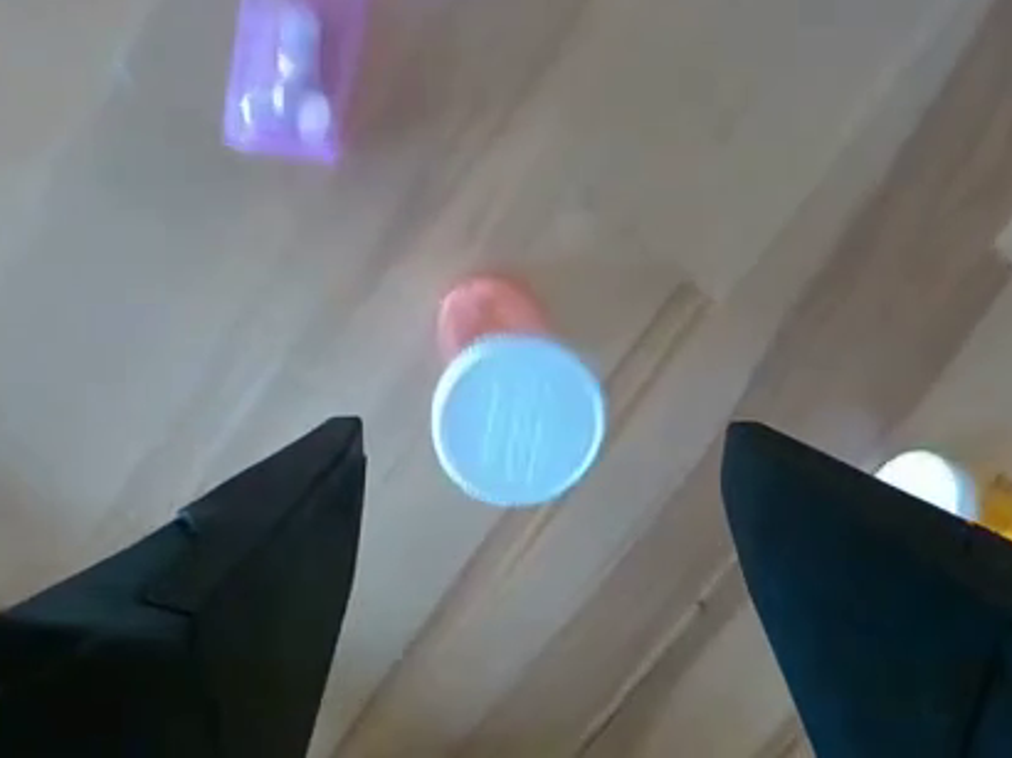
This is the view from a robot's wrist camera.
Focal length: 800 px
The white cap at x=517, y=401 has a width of 25 mm.
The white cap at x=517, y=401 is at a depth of 114 mm.
